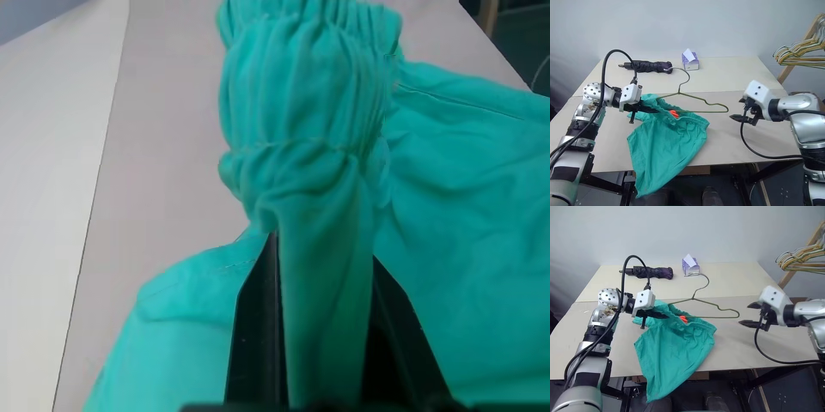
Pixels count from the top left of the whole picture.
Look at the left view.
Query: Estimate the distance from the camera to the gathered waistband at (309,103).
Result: 6.9 cm
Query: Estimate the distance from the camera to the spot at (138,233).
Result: 28.6 cm
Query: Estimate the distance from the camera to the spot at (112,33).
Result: 51.3 cm
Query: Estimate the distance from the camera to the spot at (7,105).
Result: 51.7 cm
